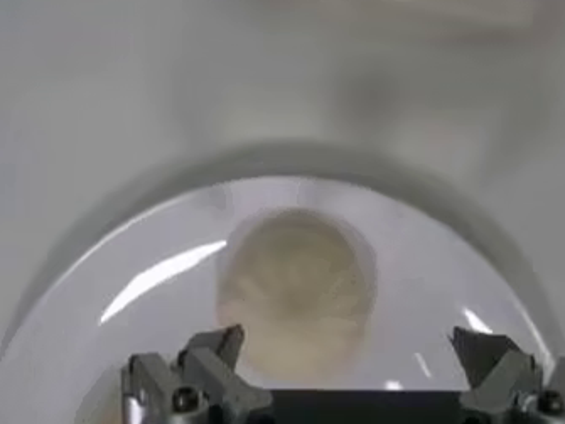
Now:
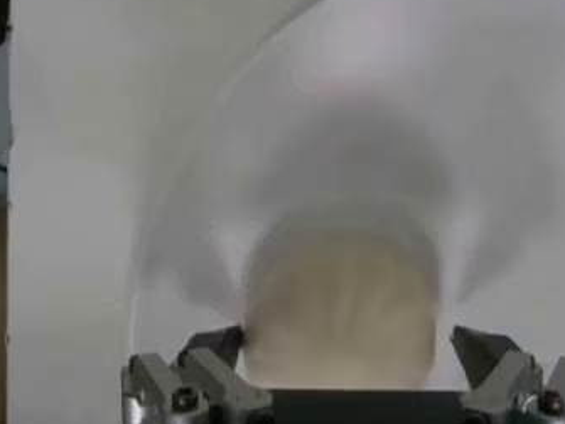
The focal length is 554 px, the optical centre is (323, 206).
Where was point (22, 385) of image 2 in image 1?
out of view
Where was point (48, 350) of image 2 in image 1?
out of view
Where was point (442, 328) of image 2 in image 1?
out of view
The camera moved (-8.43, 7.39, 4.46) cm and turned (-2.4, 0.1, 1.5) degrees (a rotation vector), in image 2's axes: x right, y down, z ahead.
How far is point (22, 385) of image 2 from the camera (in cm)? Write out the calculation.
Match in image 1: out of view, so can't triangulate
Depth by eye ≈ 24.0 cm
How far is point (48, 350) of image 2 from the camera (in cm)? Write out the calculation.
Match in image 1: out of view, so can't triangulate
Depth by eye ≈ 23.9 cm
